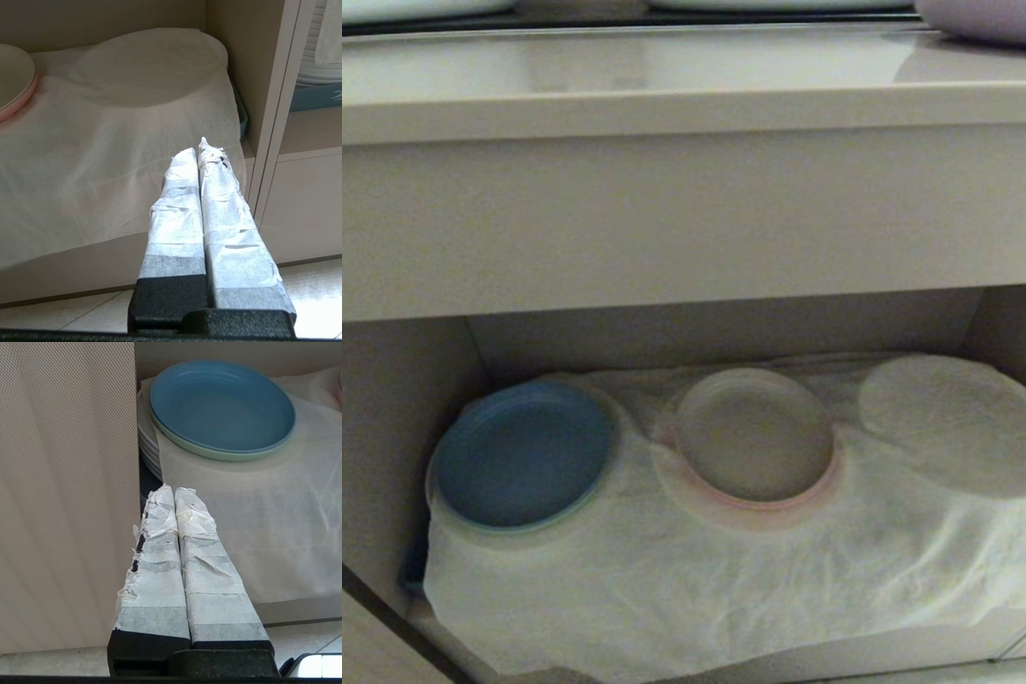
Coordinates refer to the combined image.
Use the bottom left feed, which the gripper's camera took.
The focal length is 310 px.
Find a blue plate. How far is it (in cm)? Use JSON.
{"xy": [221, 406], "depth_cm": 42.9}
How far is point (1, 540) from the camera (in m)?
0.339
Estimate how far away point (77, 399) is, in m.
0.222
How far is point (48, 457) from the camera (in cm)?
25.8
